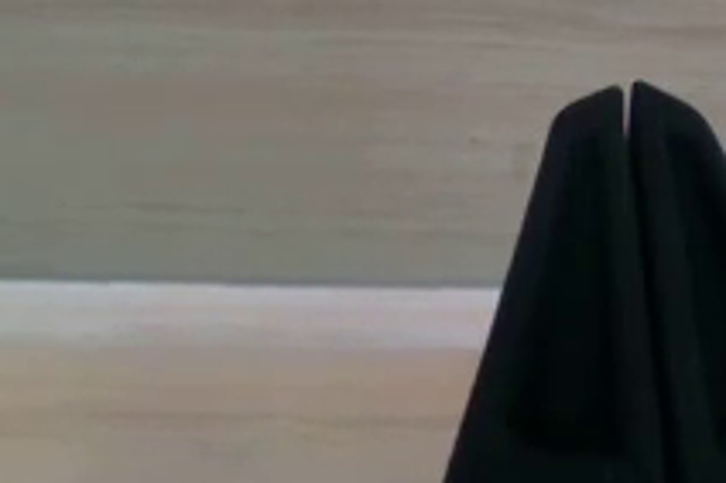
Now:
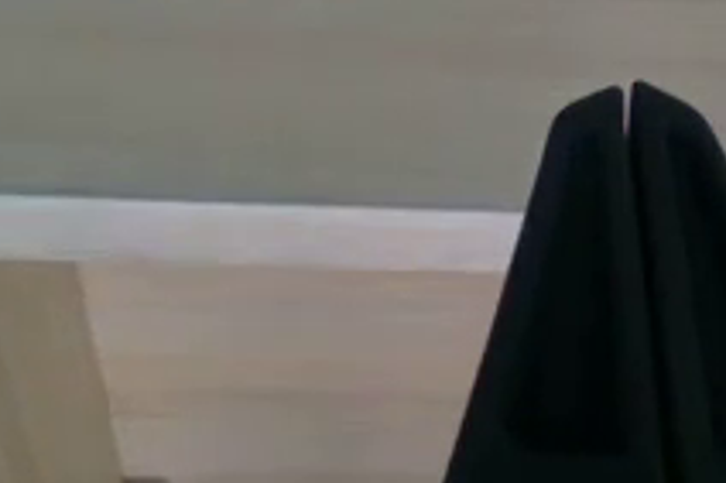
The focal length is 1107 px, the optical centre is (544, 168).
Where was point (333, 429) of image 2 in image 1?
[209, 448]
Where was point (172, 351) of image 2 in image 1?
[34, 369]
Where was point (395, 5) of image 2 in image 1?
out of view
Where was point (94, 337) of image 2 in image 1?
out of view
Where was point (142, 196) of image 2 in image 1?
out of view
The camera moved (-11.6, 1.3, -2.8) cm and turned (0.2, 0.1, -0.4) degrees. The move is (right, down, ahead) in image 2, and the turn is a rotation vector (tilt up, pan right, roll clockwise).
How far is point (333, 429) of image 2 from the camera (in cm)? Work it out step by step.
In image 1: (209, 448)
Lens distortion: small
Without the rotation = (209, 448) rotated by (-0.2, -0.1, 0.4) degrees = (205, 450)
Disparity in x = 205 − 333 = -128 px
Pixels from centre = 205 − 544 = -339 px
Depth = (focal length × move right − pixels from centre × move ahead) / disparity = (1107 × (-11.6) − (-339) × (-2.8)) / (-128) = (-12841.2 − 949.2) / (-128) = -13790.4 / (-128) = 107.7 cm
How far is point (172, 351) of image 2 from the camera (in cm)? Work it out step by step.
In image 1: (34, 369)
Lens distortion: small
Without the rotation = (34, 369) rotated by (-0.2, -0.1, 0.4) degrees = (30, 370)
Disparity in x = 30 − 172 = -142 px
Pixels from centre = 30 − 544 = -514 px
Depth = (focal length × move right − pixels from centre × move ahead) / disparity = (1107 × (-11.6) − (-514) × (-2.8)) / (-142) = (-12841.2 − 1439.2) / (-142) = -14280.4 / (-142) = 100.6 cm
